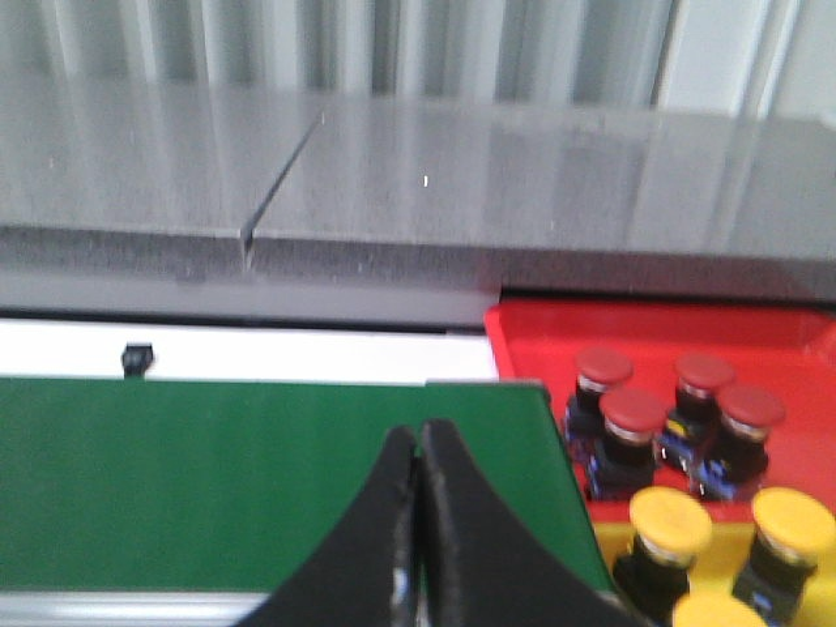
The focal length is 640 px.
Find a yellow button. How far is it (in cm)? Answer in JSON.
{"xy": [669, 519], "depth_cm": 29.5}
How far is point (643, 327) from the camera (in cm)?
55.7
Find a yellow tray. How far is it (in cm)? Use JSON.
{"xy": [721, 562], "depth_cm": 35.0}
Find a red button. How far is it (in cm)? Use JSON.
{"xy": [605, 366], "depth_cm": 40.4}
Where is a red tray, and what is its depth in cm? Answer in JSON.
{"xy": [779, 349], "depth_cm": 56.3}
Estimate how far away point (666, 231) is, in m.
0.563
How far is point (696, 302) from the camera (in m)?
0.557
